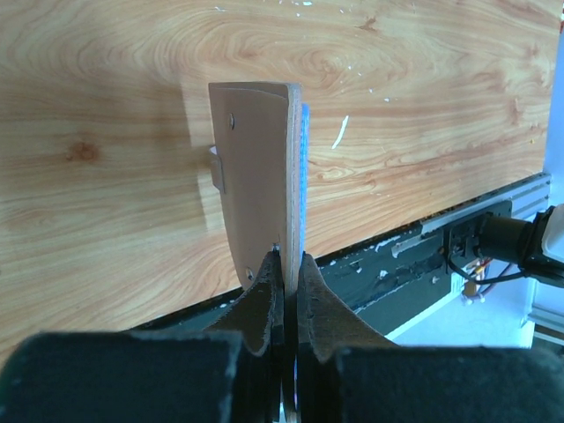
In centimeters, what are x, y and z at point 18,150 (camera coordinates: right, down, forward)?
(-13.5, -3.1, 19.8)

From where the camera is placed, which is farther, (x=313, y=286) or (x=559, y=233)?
(x=559, y=233)

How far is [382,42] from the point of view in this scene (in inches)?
13.91

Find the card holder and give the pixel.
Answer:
(256, 167)

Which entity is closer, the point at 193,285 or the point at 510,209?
the point at 193,285

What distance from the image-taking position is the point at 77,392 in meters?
0.03

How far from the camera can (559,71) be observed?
677 mm

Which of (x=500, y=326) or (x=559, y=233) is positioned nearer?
(x=559, y=233)

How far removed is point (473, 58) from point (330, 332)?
1.638 feet

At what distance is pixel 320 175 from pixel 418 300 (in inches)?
9.54

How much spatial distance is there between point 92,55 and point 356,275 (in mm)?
297

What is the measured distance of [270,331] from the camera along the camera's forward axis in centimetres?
7.7

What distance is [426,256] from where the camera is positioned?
476mm

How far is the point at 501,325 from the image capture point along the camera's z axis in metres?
0.69

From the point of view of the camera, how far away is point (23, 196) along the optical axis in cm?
20.3

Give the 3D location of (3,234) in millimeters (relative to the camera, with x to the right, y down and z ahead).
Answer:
(-144, 12, 200)

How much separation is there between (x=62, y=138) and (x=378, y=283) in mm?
330

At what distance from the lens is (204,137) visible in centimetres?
26.0
